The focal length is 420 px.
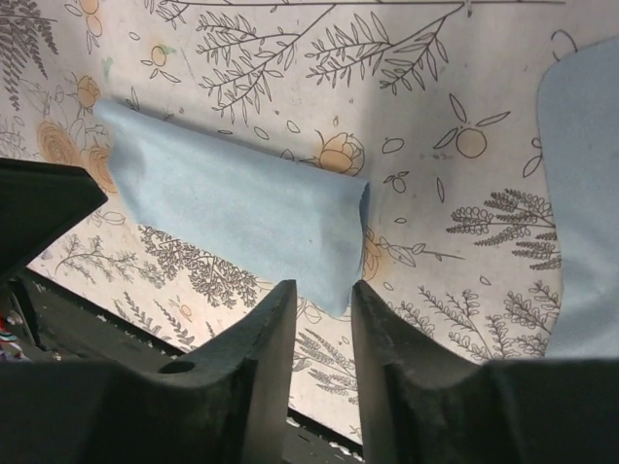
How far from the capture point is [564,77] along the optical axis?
0.356 ft

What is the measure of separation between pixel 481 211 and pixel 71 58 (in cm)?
20.2

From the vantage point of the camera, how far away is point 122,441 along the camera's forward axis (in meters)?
0.03

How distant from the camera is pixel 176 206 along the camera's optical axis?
21.1 cm

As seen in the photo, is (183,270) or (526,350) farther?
(183,270)

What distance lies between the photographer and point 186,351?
0.27 metres

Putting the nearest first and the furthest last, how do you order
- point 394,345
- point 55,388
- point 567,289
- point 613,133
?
point 55,388 < point 394,345 < point 613,133 < point 567,289

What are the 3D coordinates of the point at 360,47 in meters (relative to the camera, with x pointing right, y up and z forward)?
(0.016, 0.059, 0.134)

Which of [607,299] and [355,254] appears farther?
[355,254]

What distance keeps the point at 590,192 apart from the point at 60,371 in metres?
0.13

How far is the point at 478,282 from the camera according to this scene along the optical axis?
0.15 m

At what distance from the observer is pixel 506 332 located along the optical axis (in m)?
0.15

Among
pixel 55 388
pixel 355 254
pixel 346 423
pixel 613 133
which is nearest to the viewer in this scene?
pixel 55 388

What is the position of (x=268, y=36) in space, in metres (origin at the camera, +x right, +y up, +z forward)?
(-0.014, 0.069, 0.149)

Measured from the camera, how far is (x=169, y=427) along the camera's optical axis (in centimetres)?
4.3

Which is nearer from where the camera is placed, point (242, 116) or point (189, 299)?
point (242, 116)

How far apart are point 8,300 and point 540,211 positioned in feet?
1.38

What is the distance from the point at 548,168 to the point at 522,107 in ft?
0.06

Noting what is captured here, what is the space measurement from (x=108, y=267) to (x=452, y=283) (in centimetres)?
22.1

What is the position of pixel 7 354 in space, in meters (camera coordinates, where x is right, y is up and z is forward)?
(-0.331, -0.135, 0.468)

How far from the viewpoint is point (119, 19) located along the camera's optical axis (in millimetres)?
182

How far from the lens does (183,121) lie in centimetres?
18.7

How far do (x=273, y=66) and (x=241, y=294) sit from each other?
0.11 meters
